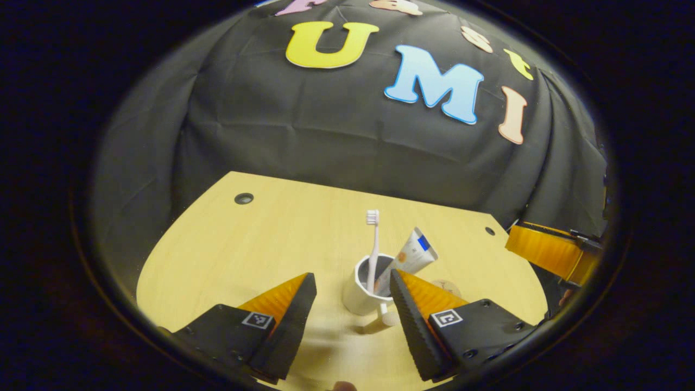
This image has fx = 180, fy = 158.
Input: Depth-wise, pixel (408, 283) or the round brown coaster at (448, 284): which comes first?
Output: pixel (408, 283)
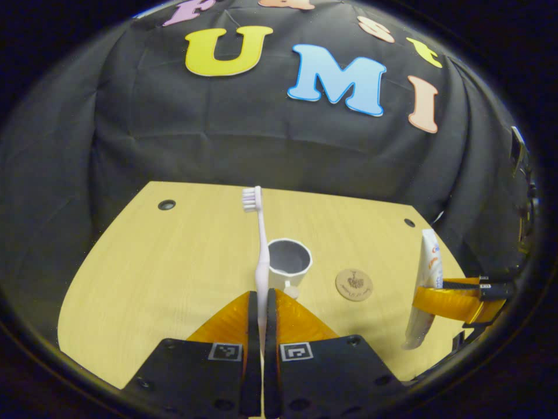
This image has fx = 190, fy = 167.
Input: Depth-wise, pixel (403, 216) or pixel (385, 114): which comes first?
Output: pixel (385, 114)
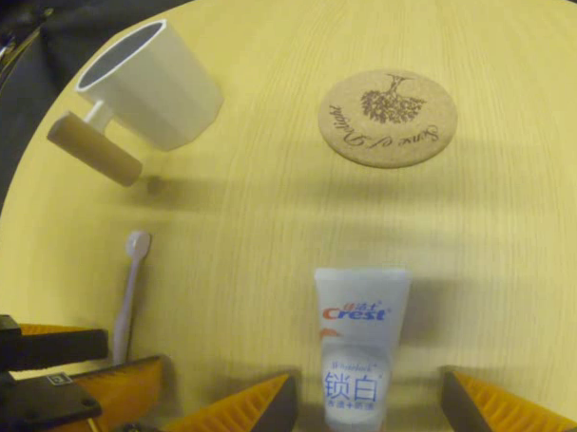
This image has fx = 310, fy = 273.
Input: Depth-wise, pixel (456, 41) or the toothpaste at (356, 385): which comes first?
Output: toothpaste at (356, 385)
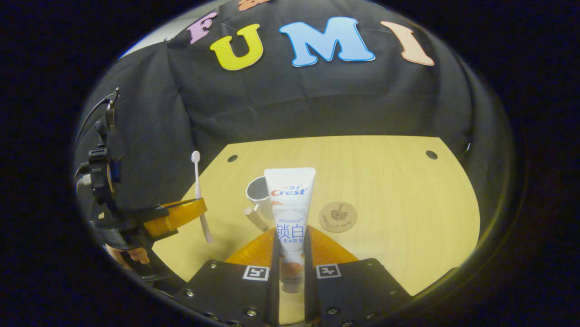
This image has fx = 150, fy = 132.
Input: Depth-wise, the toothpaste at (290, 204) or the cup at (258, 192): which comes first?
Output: toothpaste
